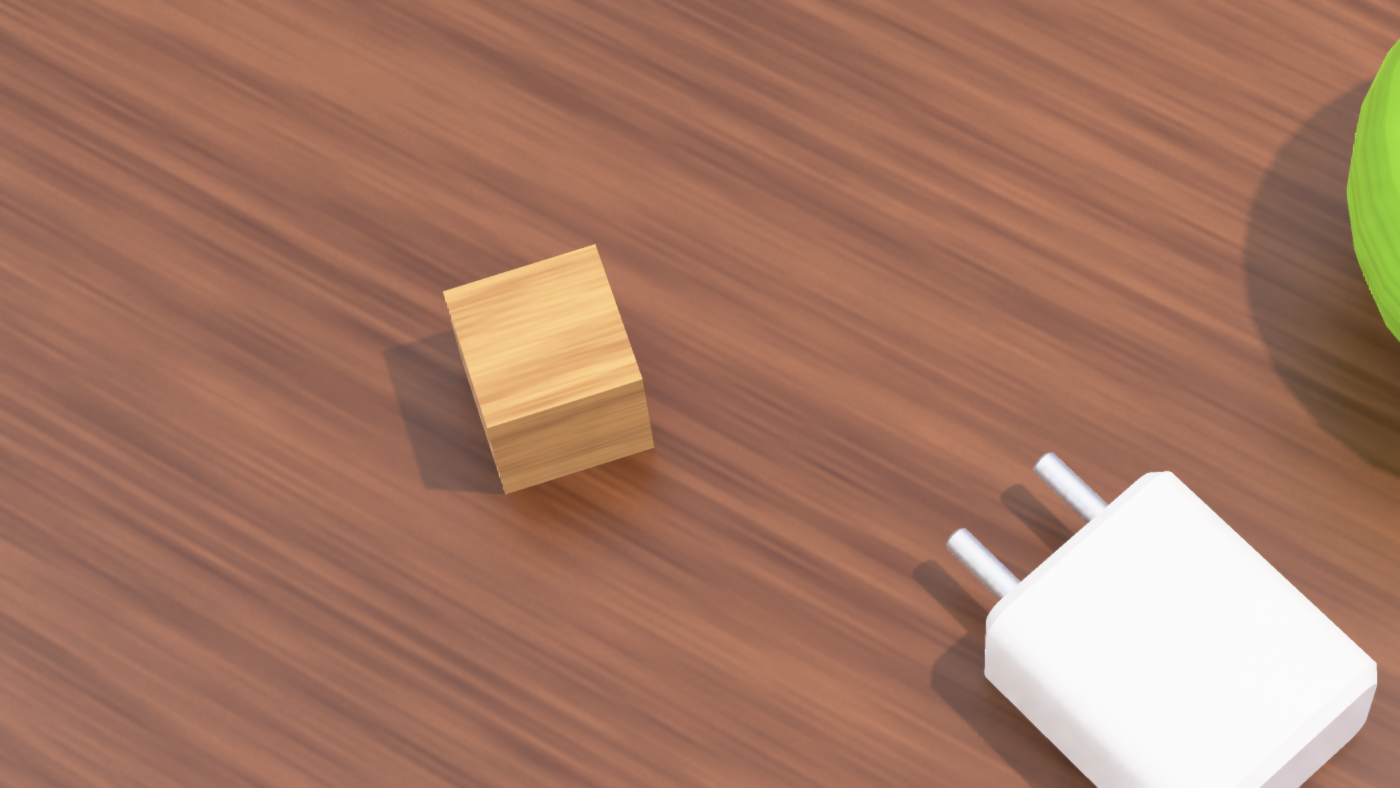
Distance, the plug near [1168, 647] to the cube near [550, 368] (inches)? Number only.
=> 4.2
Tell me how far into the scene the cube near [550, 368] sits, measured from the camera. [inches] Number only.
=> 21.7
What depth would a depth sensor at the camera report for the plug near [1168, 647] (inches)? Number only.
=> 20.7
